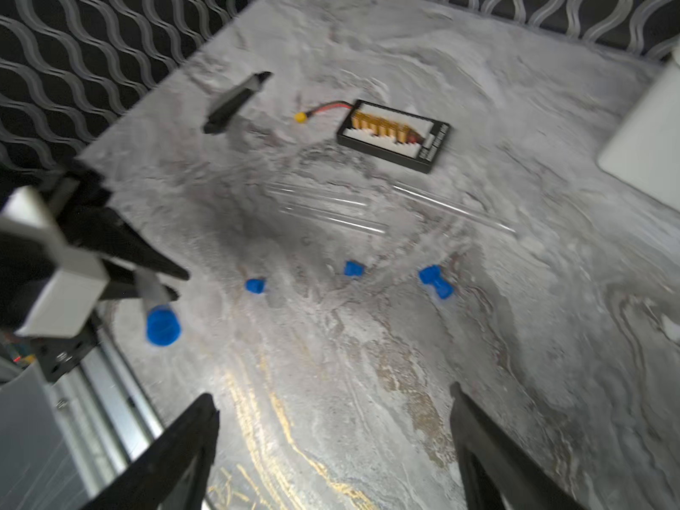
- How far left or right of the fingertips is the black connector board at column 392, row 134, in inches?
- right by 3 inches
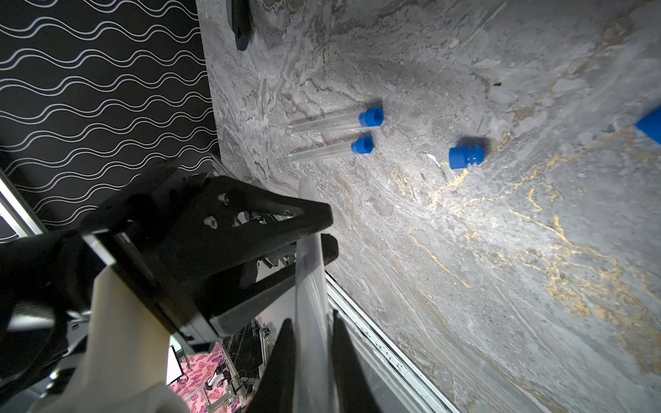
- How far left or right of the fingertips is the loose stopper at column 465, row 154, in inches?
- right by 4 inches
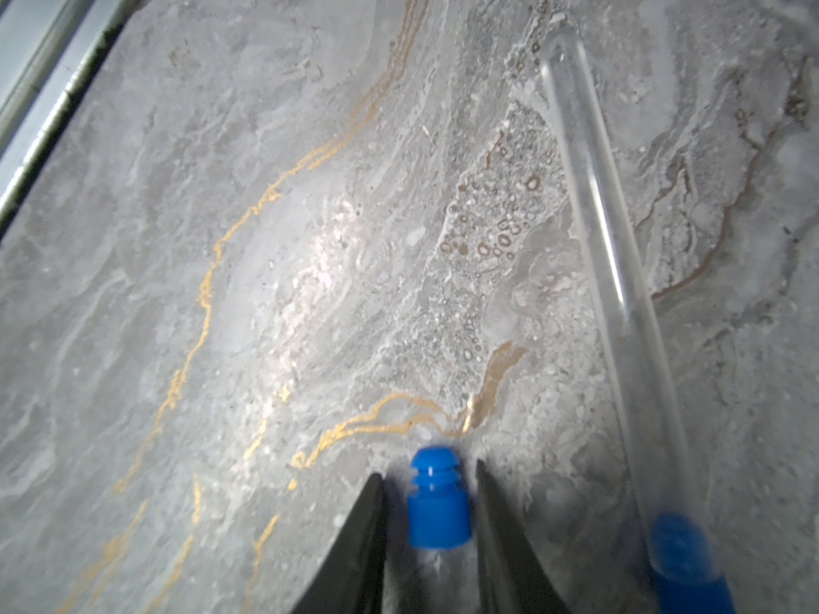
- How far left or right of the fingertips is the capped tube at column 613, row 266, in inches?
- right by 2 inches
